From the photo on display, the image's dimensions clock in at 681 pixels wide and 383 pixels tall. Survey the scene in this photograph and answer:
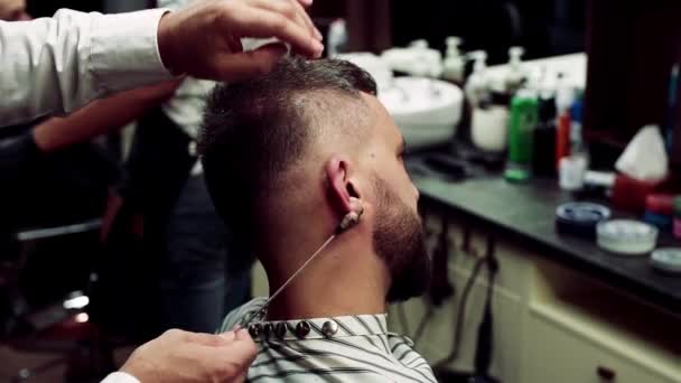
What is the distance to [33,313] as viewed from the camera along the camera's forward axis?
2820 mm

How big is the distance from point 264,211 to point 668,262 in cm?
107

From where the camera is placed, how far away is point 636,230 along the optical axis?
82.2 inches

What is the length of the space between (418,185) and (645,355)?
0.93 meters

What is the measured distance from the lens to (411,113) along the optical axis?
2.79 meters

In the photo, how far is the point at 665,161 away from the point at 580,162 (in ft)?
0.81

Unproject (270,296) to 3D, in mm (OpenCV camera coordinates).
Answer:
(-121, 181, 1442)

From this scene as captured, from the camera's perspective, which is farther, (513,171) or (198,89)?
(513,171)

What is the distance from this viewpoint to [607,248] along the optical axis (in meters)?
2.11

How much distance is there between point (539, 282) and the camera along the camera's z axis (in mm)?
2299

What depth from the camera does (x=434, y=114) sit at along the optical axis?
2840 mm

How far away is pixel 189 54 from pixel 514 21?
232cm

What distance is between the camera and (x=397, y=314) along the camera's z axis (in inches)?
112

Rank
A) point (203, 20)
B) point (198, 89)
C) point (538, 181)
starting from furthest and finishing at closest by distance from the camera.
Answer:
point (538, 181) → point (198, 89) → point (203, 20)

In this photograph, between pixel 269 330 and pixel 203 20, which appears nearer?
pixel 203 20

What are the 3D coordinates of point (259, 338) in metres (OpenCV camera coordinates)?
(-0.14, 0.25, 1.42)

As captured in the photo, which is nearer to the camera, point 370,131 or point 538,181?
point 370,131

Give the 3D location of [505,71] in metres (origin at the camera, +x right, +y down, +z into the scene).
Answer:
(0.59, -0.43, 3.00)

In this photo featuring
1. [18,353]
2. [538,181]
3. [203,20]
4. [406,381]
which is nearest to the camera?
[203,20]

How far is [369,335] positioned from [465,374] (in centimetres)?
112

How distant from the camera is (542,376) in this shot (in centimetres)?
231

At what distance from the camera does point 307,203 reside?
1339 millimetres

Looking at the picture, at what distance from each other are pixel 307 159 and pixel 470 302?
1358mm
